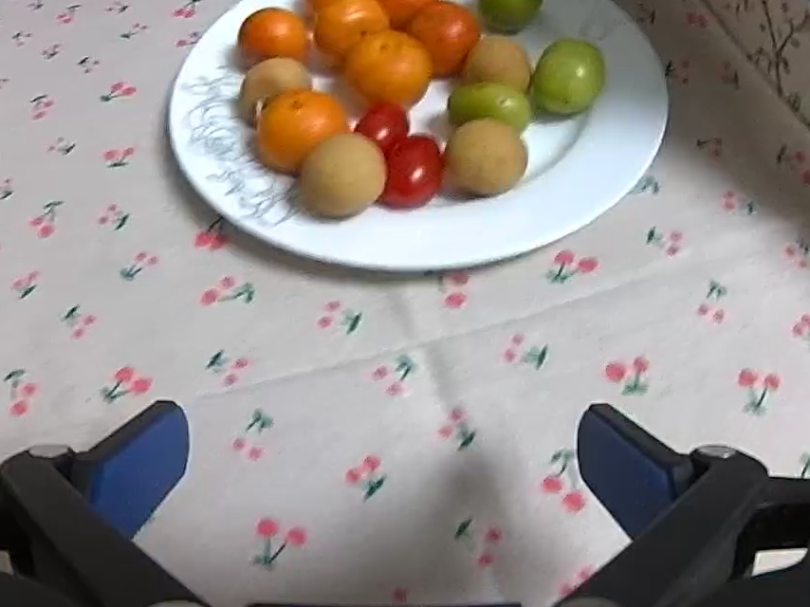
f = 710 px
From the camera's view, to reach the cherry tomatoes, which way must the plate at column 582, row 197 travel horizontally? Left.
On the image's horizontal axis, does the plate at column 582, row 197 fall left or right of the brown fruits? Right.
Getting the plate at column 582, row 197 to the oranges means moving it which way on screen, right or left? Left.
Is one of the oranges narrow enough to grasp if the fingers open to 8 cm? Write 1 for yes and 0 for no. 1
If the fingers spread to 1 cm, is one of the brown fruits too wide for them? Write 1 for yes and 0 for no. 1
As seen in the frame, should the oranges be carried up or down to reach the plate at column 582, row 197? Down.
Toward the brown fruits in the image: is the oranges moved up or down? Down.
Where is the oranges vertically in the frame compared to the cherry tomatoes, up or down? Up.
